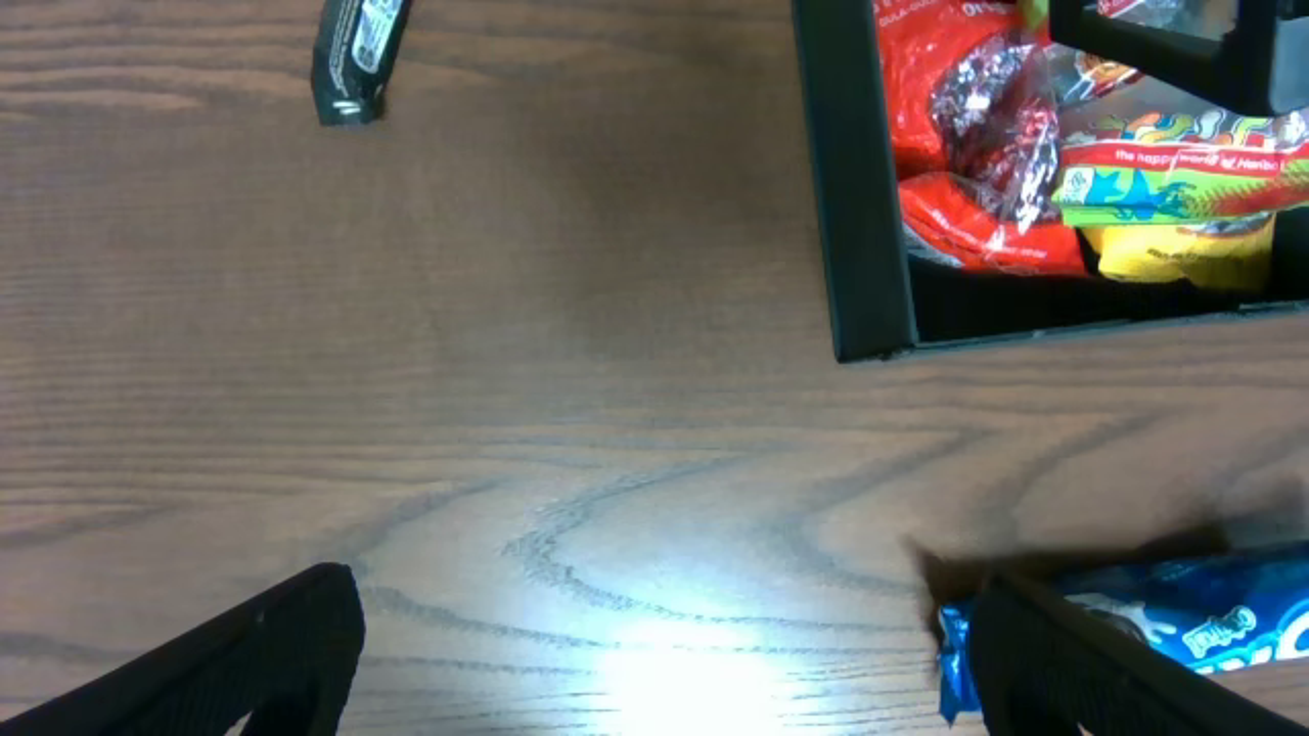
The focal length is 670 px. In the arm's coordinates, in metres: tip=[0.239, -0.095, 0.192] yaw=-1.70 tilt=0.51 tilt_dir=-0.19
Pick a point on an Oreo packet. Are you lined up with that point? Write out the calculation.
Oreo packet: at (352, 84)
Going straight down, the gripper lands at: (640, 470)
Error right in the image ≈ -0.125 m
Error up in the image ≈ 0.164 m
Image right, in the arm's axes = (cos(yaw), sin(yaw)) = (cos(-1.70), sin(-1.70)) = (-0.129, -0.992)
Image up, in the arm's axes = (-sin(yaw), cos(yaw)) = (0.992, -0.129)
Move = error right × image right + error up × image up = -0.125 × (-0.129, -0.992) + 0.164 × (0.992, -0.129) = (0.179, 0.103) m
New position = tip + move = (0.239, -0.095) + (0.179, 0.103) = (0.418, 0.008) m
Length of the move = √(0.179² + 0.103²) = 0.207 m
Lined up (within 0.02 m)? 0.207 ≥ 0.02, so no
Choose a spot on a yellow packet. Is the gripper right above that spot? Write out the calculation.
Yellow packet: at (1215, 254)
Going straight down, the gripper lands at: (640, 470)
Error right in the image ≈ 0.224 m
Error up in the image ≈ 0.091 m
Image right, in the arm's axes = (cos(yaw), sin(yaw)) = (cos(-1.70), sin(-1.70)) = (-0.129, -0.992)
Image up, in the arm's axes = (-sin(yaw), cos(yaw)) = (0.992, -0.129)
Move = error right × image right + error up × image up = 0.224 × (-0.129, -0.992) + 0.091 × (0.992, -0.129) = (0.061, -0.234) m
New position = tip + move = (0.239, -0.095) + (0.061, -0.234) = (0.300, -0.329) m
Length of the move = √(0.061² + (-0.234)²) = 0.242 m
Lined up (within 0.02 m)? 0.242 ≥ 0.02, so no
